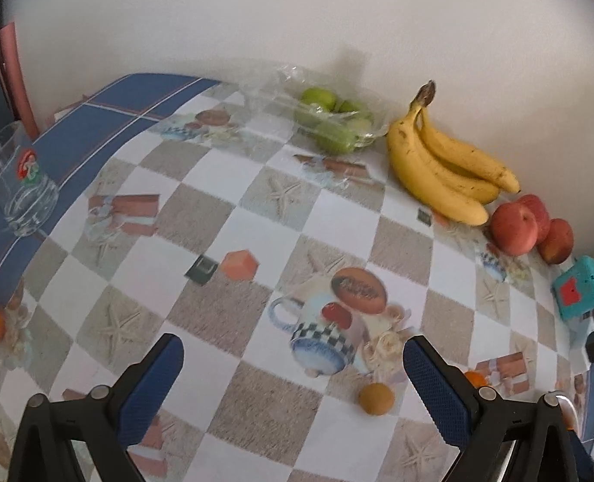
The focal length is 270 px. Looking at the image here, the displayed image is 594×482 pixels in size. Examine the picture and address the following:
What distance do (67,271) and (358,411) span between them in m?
0.284

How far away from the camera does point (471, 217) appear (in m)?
0.275

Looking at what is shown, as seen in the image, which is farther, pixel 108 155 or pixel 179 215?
pixel 108 155

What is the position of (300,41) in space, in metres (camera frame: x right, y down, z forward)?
(0.008, -0.311, 0.328)

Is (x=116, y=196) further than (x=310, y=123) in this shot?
No

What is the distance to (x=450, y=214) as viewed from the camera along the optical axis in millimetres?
281

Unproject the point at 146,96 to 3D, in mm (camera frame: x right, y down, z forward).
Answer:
(-261, -261, 363)

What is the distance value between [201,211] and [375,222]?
0.566 feet

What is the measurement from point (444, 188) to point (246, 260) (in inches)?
9.42

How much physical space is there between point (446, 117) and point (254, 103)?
28.3cm

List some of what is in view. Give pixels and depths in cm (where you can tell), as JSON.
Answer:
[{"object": "brown fruit", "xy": [375, 399], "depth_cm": 15.7}, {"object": "glass mug", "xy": [12, 189]}]

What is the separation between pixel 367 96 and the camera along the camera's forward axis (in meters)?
0.352

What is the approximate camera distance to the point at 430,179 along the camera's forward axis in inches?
11.02

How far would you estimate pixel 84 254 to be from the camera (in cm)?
19.4

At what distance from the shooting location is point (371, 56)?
0.312 metres

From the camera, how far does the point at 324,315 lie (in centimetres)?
20.5

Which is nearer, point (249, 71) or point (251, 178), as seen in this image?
point (251, 178)

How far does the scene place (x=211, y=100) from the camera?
35.9 cm
